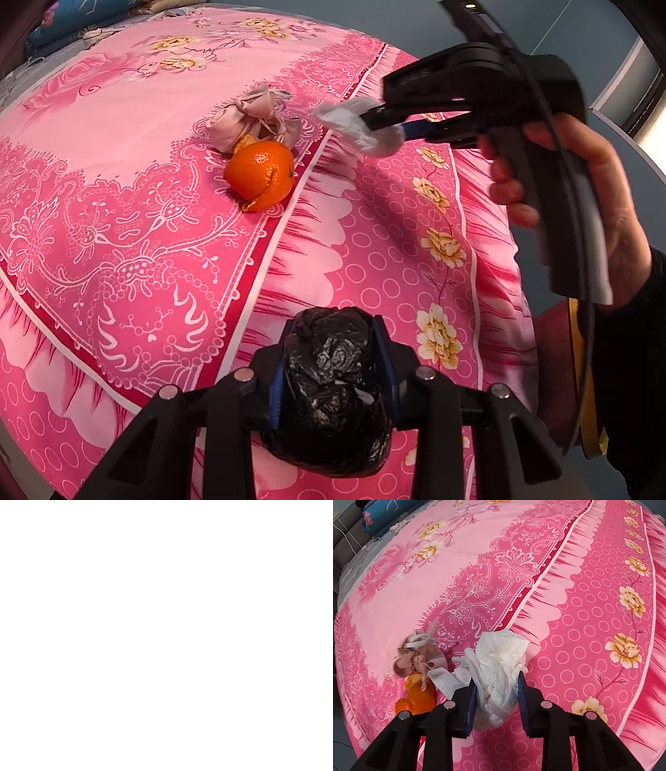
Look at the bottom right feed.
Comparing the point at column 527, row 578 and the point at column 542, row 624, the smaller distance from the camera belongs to the point at column 542, row 624.
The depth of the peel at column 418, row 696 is 0.138 meters.
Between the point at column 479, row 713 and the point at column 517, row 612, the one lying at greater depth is the point at column 517, row 612.
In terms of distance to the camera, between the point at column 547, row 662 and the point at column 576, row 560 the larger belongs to the point at column 576, row 560.
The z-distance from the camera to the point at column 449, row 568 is 0.258 meters.
